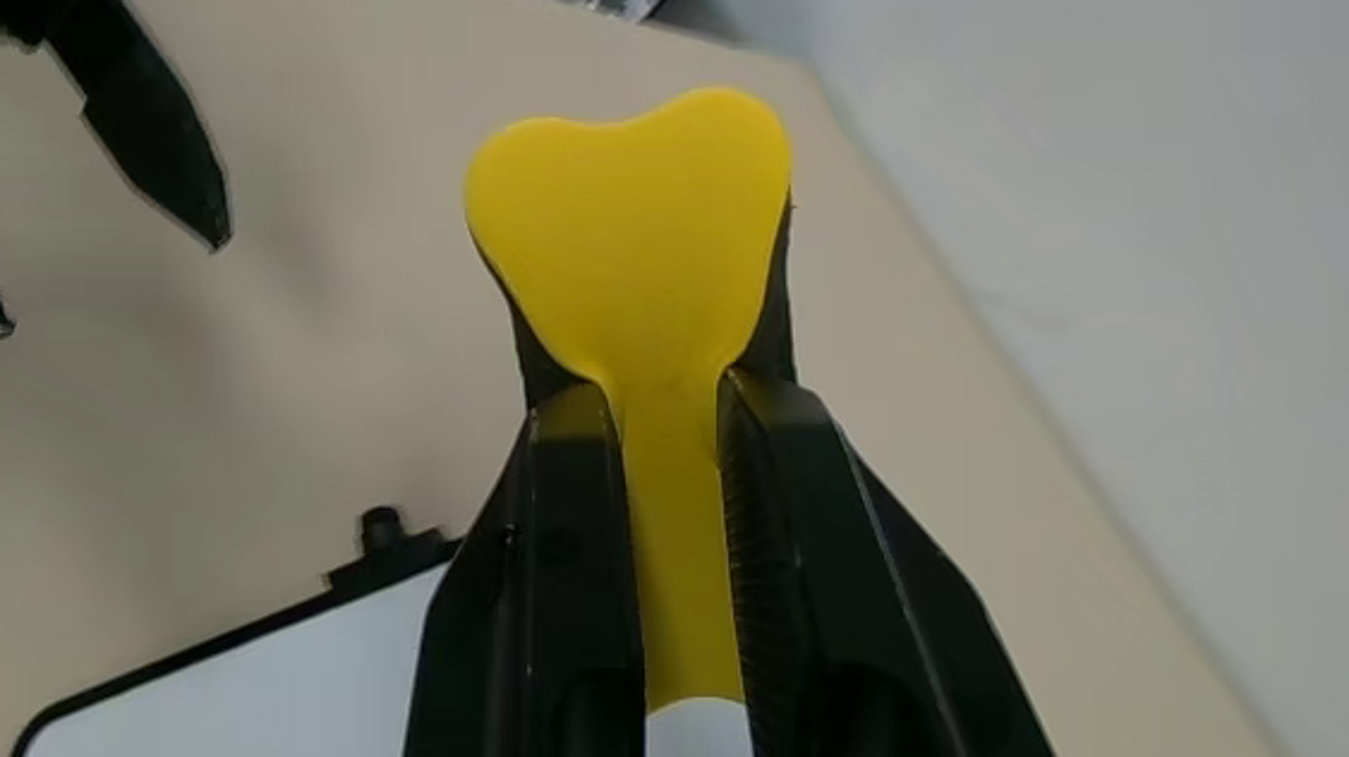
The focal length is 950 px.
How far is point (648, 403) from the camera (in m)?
0.10
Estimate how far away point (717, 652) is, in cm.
9.6
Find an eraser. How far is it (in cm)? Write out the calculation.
Pixel: (631, 228)
Edges: (618, 120), (718, 699)
Span in the image = √((718 - 618)² + (699 - 120)²) = 588 px
True span ≈ 6.0 cm
Depth = focal length × true span / span in the image = 950 × 6.0 / 588 = 9.7 cm
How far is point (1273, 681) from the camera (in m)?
0.47
